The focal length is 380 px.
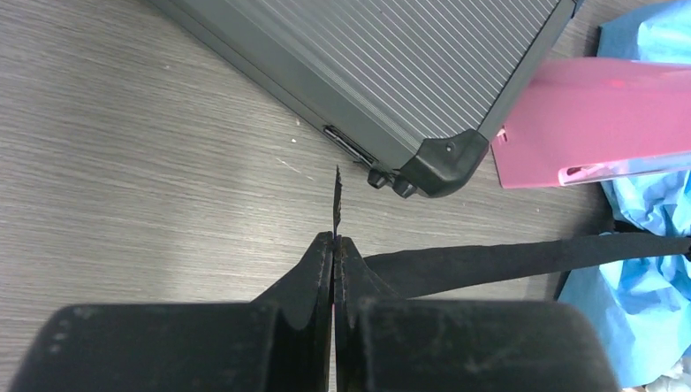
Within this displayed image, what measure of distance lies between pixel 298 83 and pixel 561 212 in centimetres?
34.8

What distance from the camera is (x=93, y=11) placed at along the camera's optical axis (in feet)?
0.82

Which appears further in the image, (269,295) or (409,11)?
(409,11)

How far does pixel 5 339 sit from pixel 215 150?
190mm

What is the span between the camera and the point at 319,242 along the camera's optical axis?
0.13 metres

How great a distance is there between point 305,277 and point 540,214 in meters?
0.38

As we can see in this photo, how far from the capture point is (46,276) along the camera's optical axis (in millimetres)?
259

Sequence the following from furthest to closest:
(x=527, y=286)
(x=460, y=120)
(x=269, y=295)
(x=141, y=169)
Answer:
1. (x=527, y=286)
2. (x=141, y=169)
3. (x=460, y=120)
4. (x=269, y=295)

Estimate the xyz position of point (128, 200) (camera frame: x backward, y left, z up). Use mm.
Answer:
(-271, 157, -3)

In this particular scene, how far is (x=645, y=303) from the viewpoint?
0.36 m

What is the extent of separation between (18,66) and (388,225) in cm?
29.3

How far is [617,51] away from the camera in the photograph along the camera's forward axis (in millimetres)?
374

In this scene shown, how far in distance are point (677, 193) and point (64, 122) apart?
0.52m

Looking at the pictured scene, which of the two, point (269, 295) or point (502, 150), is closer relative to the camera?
point (269, 295)

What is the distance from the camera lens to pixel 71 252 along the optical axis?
10.32 inches

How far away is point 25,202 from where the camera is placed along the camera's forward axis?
0.817 ft

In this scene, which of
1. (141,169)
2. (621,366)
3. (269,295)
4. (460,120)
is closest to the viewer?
(269,295)

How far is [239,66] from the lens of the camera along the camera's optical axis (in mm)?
255

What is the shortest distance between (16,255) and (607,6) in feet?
1.91

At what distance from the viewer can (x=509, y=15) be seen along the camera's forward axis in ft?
0.80

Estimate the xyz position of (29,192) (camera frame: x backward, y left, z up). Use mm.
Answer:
(-249, 212, 2)

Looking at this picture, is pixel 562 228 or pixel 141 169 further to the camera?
pixel 562 228

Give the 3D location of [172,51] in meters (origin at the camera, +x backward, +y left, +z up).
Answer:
(-0.269, 0.124, 0.103)
